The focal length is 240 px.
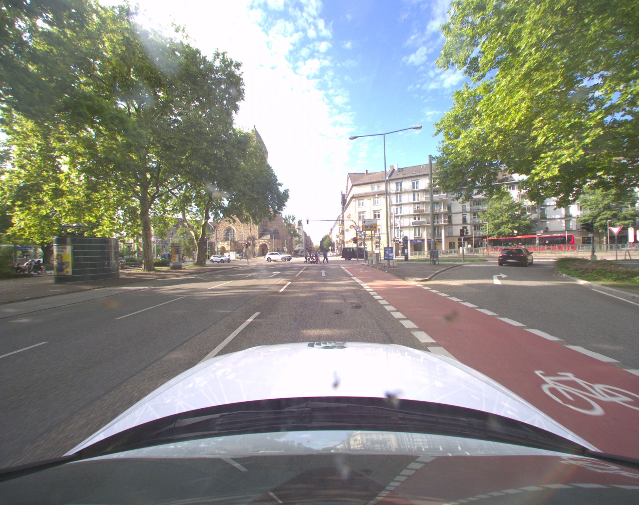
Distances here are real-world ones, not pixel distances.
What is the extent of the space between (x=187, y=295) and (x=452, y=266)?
1723cm

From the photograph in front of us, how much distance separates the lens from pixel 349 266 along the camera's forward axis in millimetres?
22120

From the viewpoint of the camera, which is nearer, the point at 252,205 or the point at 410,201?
the point at 252,205

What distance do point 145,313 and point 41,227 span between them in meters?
24.9

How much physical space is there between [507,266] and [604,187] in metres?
11.1

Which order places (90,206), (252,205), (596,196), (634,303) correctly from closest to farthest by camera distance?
(634,303), (90,206), (252,205), (596,196)

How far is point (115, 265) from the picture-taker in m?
16.3

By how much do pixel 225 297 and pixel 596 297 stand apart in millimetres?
11337

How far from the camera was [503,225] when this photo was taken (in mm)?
46845

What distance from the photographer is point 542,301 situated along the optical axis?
6652 mm

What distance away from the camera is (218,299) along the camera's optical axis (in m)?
7.95

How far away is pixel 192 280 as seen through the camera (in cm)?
1567

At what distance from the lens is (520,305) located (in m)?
6.17

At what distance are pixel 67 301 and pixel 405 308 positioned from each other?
12.7 m

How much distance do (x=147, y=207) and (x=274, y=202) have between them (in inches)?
511

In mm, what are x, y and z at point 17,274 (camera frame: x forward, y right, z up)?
(19501, -24965, -1866)

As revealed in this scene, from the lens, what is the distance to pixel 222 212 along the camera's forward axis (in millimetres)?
36357

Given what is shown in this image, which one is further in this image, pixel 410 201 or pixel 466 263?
pixel 410 201

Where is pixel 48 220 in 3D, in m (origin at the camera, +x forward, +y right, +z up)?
(20.48, -23.60, 2.61)

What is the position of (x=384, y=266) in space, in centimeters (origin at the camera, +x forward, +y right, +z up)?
(1845, 470, -116)

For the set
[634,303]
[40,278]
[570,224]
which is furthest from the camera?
[570,224]

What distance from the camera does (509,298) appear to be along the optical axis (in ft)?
23.1

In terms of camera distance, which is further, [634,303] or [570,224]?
[570,224]
